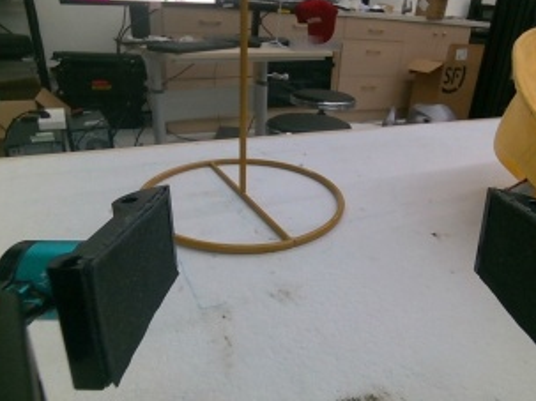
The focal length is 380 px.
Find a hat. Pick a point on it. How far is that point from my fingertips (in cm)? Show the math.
Where the fingertips would meet: at (323, 210), depth ≈ 11.2 cm
Hat: at (315, 11), depth ≈ 172.0 cm
Forward = object depth - fingertip depth = 172.0 - 11.2 = 160.8 cm
Right of the fingertips ≈ 11.9 cm
Down from the fingertips ≈ -80.0 cm
Straight-line distance = sqrt(forward^2 + right^2 + down^2) = sqrt(160.8^2 + 11.9^2 + (-80.0)^2) = 180.0 cm
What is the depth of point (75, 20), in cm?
257.7
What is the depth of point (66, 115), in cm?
159.4
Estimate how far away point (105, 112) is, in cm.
251.3
